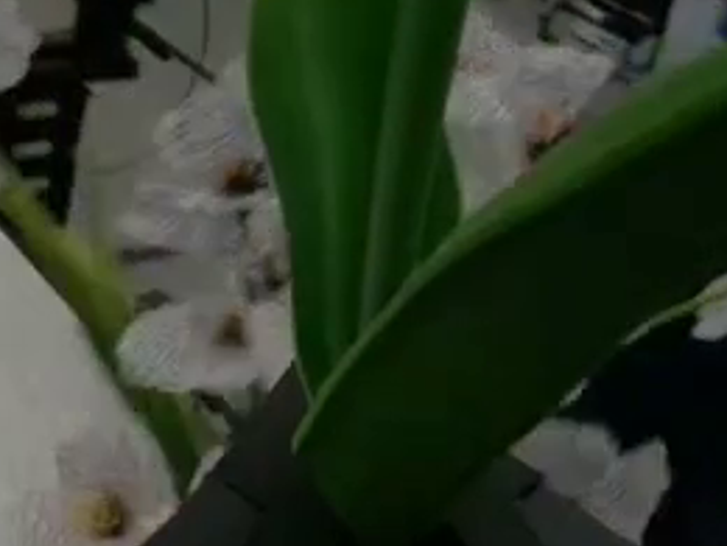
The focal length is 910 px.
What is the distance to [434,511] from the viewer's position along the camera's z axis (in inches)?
2.95

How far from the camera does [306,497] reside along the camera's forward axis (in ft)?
0.236

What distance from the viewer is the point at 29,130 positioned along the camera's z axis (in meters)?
0.922

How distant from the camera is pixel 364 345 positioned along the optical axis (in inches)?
2.89

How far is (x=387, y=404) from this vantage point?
0.074m

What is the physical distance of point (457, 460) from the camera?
0.076 m

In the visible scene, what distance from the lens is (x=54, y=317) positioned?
598 millimetres

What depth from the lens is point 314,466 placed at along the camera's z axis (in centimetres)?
7.6

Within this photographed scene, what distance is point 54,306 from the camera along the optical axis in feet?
2.003
